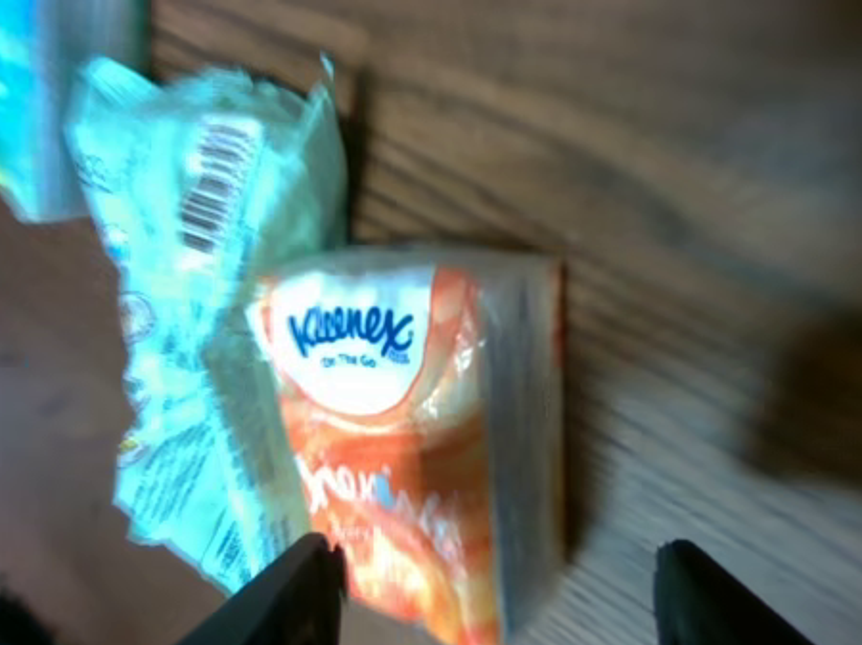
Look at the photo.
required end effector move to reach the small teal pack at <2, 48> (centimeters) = left by 11.0, up by 7.3, forward by 7.3
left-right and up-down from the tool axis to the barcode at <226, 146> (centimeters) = left by 5.3, up by 5.7
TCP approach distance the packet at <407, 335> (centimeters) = 1.7
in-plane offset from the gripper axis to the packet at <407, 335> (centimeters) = left by 1.6, up by 3.2
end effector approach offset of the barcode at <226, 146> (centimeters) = 4.6
